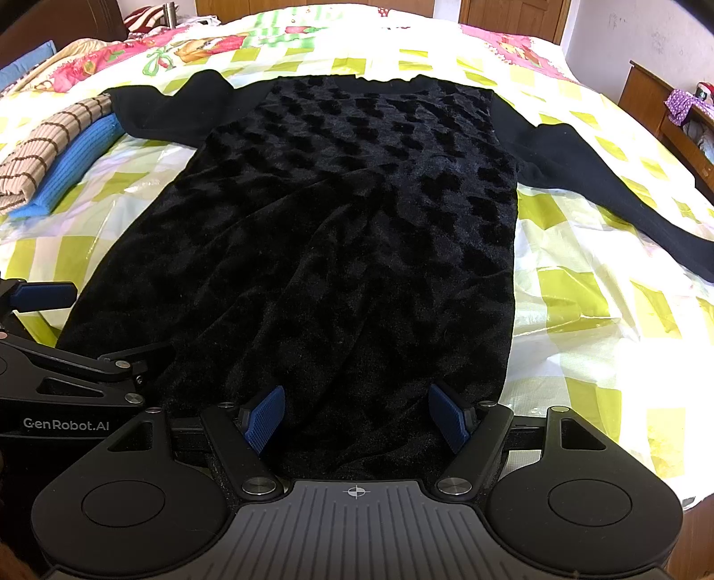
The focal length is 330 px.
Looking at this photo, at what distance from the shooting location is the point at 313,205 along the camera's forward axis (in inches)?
9.07

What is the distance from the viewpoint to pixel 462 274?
0.213m

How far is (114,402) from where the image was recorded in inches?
3.41

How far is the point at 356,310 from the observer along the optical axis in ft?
0.622

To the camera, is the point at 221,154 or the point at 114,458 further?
the point at 221,154

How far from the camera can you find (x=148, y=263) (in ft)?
0.696

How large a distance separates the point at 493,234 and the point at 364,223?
3.75 inches

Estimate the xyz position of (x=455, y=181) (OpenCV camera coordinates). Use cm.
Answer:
(8.3, -10.9, 26.1)

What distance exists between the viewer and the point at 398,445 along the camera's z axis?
6.08 inches

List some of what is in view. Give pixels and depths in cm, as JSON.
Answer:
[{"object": "dress", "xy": [348, 232], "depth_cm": 22.1}]

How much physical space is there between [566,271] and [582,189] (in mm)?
129

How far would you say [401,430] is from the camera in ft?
0.525

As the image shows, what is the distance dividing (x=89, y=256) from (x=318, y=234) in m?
0.214

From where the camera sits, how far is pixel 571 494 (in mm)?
47

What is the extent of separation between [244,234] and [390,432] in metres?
0.159

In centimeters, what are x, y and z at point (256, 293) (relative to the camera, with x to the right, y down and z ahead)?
(-6.1, -1.0, 19.7)

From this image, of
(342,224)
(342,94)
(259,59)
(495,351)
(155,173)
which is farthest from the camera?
(259,59)

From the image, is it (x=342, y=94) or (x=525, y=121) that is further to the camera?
(x=342, y=94)
